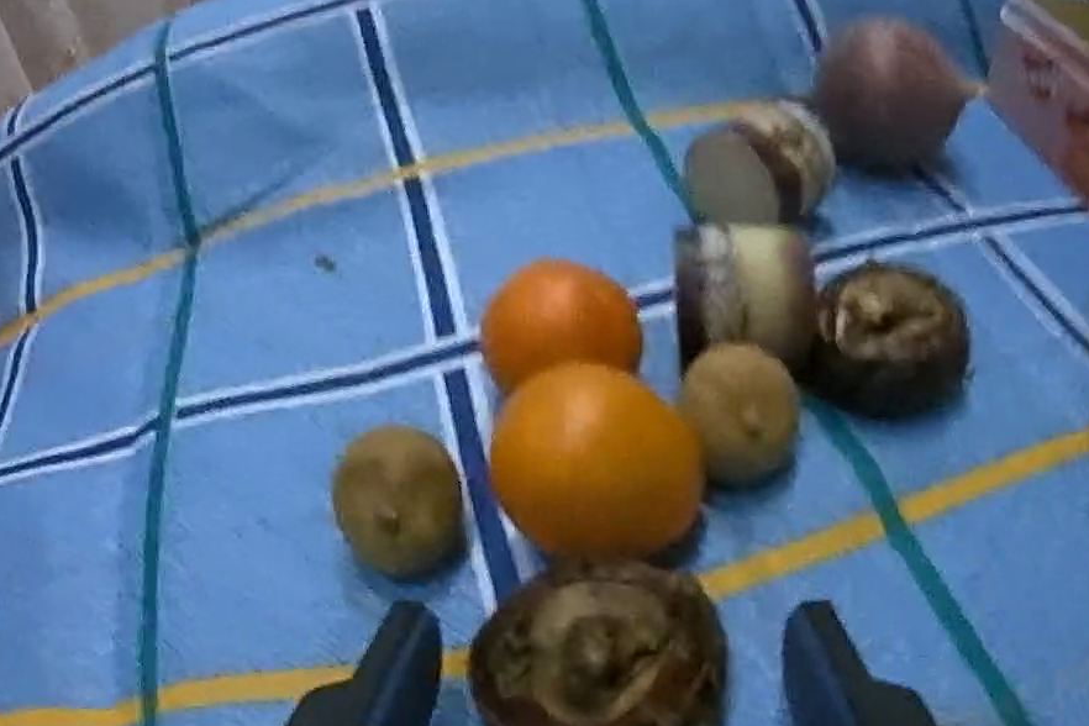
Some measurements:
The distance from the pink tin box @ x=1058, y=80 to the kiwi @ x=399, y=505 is 24.5 centimetres.
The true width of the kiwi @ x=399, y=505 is 2.5 centimetres.
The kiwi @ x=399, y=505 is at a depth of 13.5 centimetres.
